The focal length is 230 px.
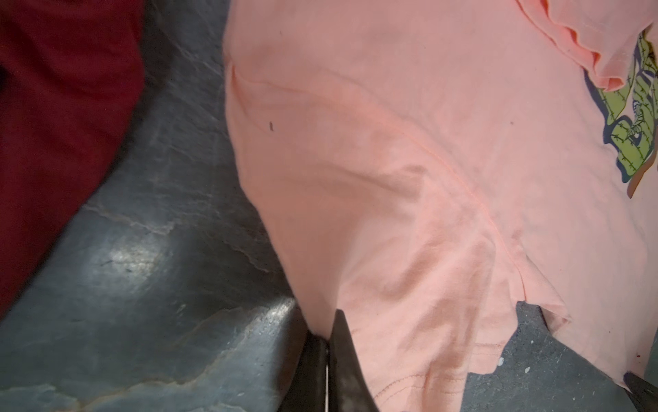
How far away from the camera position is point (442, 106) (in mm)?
120

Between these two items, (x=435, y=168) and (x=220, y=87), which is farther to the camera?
(x=435, y=168)

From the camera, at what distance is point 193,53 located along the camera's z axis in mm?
77

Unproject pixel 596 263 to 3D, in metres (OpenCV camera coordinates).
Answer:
(0.263, 0.062, 0.225)

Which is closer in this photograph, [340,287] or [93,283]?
[93,283]

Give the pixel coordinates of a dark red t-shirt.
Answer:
[53,124]

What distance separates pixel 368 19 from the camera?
0.097 meters

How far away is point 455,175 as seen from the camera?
0.130 metres

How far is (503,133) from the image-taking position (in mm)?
141

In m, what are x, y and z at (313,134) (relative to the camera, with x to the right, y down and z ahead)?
(-0.006, -0.024, 0.096)

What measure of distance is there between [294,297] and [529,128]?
0.176m

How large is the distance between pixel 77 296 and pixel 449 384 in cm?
18.0

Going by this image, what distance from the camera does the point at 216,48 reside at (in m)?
0.079

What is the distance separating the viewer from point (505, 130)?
142 millimetres

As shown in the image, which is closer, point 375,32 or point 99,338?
point 99,338

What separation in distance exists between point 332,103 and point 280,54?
26 millimetres

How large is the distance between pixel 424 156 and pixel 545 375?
0.260 metres

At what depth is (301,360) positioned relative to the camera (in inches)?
2.69
